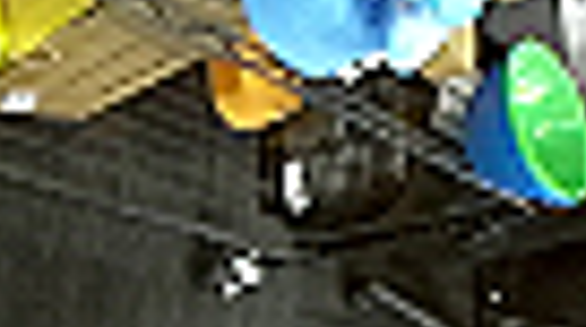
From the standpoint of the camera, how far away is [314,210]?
1005mm

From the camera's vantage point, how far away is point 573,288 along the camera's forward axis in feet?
3.532

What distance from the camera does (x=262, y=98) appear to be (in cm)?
98.4

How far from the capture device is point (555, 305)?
1081 mm

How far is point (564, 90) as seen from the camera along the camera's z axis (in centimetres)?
75.3

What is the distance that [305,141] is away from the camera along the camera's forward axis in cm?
99.3

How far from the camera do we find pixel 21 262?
1007 mm

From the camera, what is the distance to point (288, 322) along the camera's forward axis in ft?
4.222
